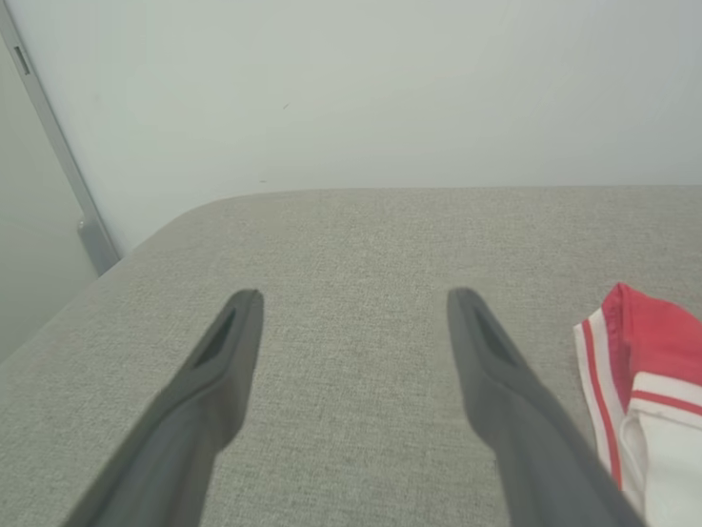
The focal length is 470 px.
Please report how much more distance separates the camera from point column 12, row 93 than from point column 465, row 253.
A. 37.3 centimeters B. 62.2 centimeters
A
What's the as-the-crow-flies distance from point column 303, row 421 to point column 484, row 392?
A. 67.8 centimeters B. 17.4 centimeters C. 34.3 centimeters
B
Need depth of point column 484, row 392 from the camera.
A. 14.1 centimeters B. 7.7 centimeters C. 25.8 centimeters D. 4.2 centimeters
B
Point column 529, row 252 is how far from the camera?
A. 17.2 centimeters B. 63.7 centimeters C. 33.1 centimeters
C
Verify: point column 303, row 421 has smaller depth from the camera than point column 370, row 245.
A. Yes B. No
A
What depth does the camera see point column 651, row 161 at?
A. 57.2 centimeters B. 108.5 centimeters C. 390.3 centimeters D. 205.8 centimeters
A
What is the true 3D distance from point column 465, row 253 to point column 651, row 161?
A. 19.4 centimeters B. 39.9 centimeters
B
